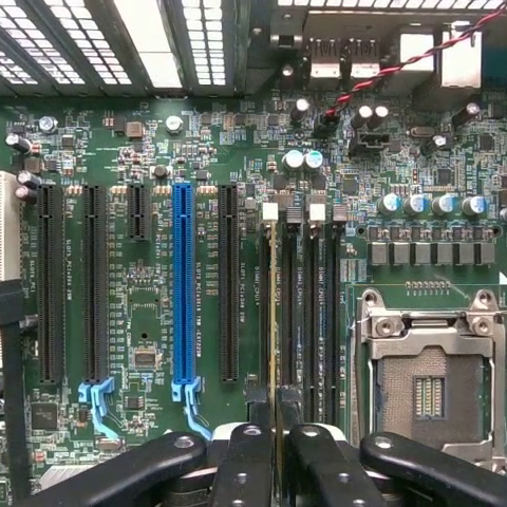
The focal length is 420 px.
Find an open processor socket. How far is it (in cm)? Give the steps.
Pixel: (426, 391)
Edges: (363, 384), (504, 378)
Apparent size = √((504 − 363)² + (384 − 378)²) = 141 px
Actual size ≈ 6.9 cm
Depth = focal length × actual size ÷ apparent size = 420 × 6.9 ÷ 141 = 20.6 cm
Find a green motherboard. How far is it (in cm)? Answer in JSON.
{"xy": [156, 137], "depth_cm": 19.6}
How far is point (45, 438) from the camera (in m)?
0.195
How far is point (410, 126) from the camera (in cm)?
20.0
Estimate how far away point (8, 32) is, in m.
0.139
